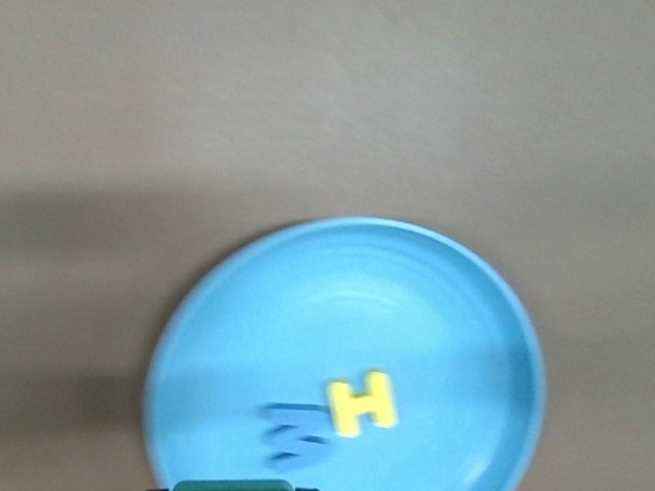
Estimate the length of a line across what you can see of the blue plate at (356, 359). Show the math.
True size ≈ 19.8 cm
Opposite edges: (176, 310), (533, 450)
Apparent size = √((533 - 176)² + (450 - 310)²) = 383 px
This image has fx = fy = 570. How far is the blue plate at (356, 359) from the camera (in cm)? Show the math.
Depth = focal length · true size / apparent size = 570 · 19.8 / 383 = 29.5 cm
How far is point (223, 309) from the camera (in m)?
0.275
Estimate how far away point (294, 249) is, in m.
0.268
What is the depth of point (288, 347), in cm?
29.0
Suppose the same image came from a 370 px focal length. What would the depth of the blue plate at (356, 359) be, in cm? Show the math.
Depth = focal length · true size / apparent size = 370 · 19.8 / 383 = 19.1 cm
